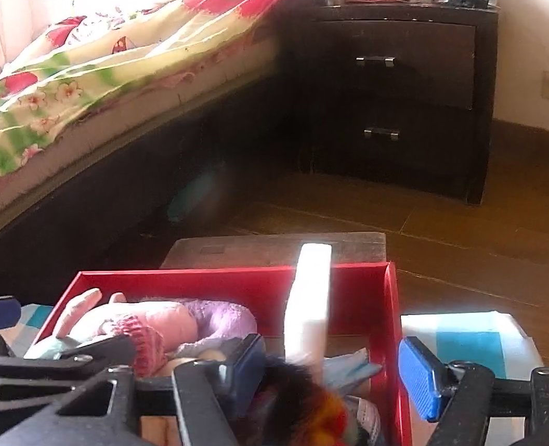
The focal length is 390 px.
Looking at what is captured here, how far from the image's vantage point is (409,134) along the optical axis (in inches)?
34.36

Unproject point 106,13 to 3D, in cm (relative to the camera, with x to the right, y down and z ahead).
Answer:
(-64.1, -77.0, 118.0)

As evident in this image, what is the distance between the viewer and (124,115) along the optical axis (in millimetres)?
634

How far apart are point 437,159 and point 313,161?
1.171ft

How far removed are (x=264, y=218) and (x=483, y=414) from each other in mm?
913

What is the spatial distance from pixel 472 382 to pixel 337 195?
0.94 m

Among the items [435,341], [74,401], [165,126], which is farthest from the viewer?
[165,126]

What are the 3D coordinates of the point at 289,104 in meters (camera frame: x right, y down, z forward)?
(0.036, -0.327, 1.042)

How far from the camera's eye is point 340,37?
2.745ft

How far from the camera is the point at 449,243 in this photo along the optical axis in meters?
0.77

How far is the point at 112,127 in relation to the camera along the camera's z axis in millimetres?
622

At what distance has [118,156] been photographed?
25.48 inches

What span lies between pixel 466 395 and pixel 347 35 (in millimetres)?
900

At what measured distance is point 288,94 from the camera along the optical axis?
40.26 inches

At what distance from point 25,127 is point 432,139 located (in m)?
0.83

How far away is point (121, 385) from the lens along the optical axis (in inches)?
3.10

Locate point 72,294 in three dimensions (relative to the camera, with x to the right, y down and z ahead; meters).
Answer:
(-0.183, 0.059, 0.308)

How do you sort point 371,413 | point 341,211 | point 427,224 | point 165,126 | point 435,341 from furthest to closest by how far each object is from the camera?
point 341,211, point 427,224, point 165,126, point 435,341, point 371,413

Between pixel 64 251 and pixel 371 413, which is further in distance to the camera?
pixel 64 251

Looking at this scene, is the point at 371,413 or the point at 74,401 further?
the point at 371,413

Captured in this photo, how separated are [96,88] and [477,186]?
0.85 meters

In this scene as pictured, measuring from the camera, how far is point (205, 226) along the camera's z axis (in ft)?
3.23
